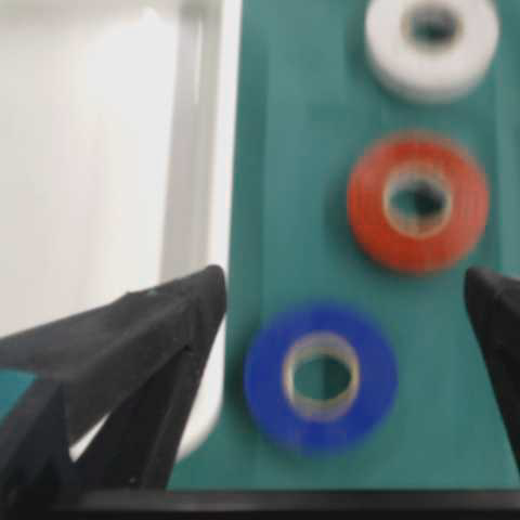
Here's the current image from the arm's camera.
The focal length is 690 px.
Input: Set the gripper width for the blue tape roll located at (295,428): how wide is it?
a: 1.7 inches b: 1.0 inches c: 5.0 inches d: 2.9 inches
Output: d
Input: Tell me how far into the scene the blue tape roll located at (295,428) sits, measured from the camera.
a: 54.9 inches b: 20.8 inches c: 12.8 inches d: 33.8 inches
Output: c
